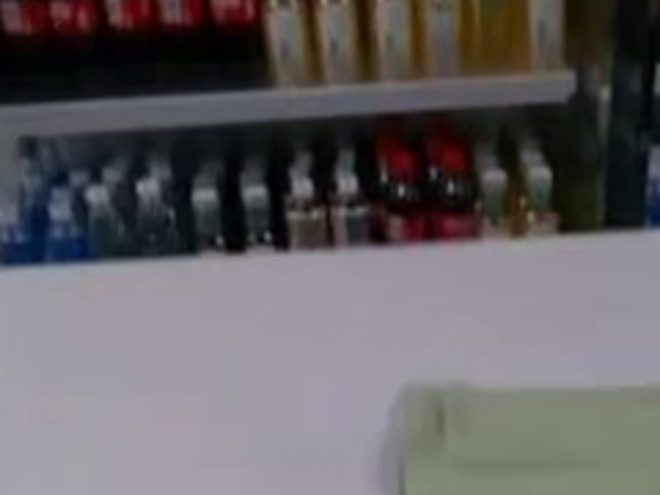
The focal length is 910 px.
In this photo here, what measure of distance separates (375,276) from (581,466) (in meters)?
0.212

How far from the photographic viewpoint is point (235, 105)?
4.395ft

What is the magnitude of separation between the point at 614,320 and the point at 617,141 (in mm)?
819

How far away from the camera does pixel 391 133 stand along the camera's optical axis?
1.544 m

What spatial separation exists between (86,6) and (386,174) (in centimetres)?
48.4

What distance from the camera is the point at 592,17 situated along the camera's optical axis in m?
1.251

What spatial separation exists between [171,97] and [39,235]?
1.019 feet

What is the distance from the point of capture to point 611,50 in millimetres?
1226

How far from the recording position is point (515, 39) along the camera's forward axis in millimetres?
1339

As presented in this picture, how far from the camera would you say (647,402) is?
0.446 m

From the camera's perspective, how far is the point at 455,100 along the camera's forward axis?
1341 millimetres

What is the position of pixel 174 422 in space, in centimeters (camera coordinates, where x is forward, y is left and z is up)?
(47.1, 7.9, -9.0)

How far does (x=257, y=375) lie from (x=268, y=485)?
8.8 cm

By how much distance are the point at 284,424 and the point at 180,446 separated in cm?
5.3

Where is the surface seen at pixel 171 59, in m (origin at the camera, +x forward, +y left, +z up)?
(1.363, 0.221, 0.266)

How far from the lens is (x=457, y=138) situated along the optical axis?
1.529m

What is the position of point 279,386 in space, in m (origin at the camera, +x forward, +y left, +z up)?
(0.489, 0.026, -0.075)

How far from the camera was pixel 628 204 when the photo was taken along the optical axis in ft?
4.331
